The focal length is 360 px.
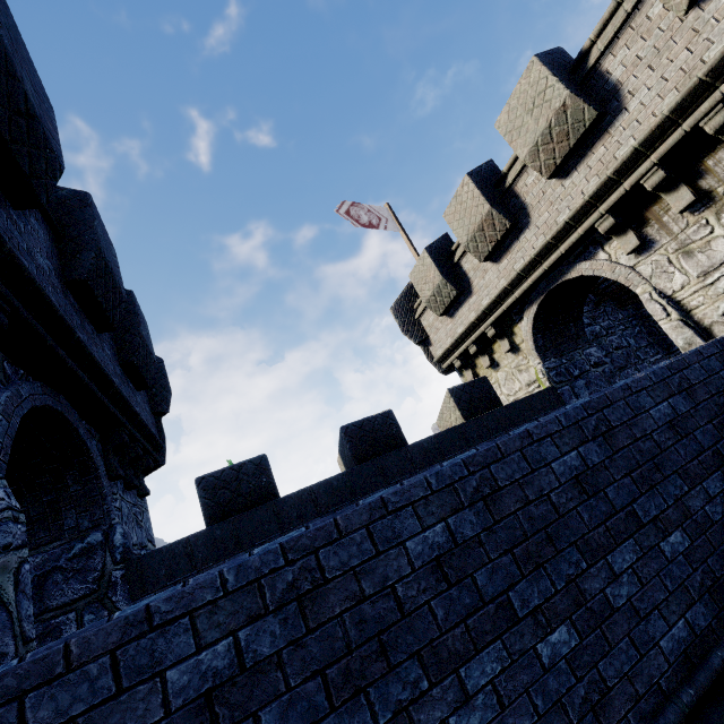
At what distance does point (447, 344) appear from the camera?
1219cm

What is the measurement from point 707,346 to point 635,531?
3.73 meters

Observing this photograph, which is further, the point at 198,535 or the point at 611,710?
the point at 198,535

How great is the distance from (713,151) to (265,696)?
29.6 ft

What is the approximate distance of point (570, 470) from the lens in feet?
12.9

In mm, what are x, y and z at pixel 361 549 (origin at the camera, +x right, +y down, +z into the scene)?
(-5, 1558, 3012)

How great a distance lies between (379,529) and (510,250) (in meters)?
8.09

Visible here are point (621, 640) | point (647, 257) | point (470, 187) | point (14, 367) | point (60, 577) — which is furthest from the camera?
point (470, 187)

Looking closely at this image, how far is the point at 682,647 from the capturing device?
334 cm

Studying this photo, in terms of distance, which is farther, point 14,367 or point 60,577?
point 60,577

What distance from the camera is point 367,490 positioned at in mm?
6848

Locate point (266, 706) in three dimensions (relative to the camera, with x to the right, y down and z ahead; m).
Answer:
(-0.64, 2.30, 2.42)

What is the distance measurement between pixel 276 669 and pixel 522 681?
1.94 m

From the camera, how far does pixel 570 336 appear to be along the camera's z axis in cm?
1022

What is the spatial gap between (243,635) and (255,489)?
4.56 m

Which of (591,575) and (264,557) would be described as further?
(591,575)

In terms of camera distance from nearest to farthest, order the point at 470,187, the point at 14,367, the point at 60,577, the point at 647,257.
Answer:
the point at 14,367 → the point at 60,577 → the point at 647,257 → the point at 470,187

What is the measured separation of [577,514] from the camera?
369 centimetres

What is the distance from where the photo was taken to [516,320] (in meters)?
10.0

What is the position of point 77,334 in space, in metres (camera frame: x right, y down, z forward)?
(-3.72, -0.36, 4.73)

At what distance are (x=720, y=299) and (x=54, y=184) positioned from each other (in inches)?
389

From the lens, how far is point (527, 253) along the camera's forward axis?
340 inches

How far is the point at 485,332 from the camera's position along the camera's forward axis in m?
10.6
